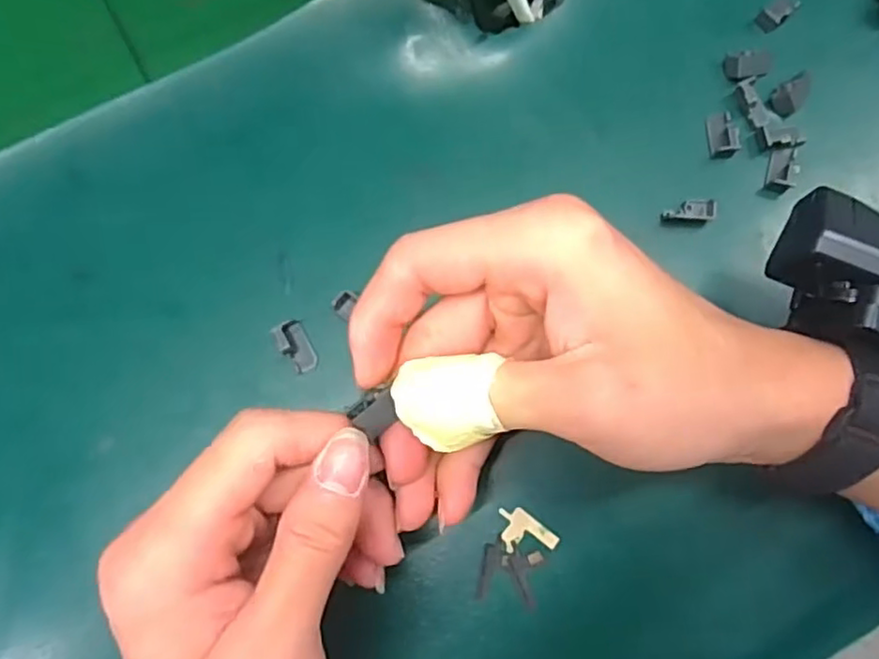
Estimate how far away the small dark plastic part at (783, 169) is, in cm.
29.4
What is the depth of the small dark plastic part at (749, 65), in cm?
30.1
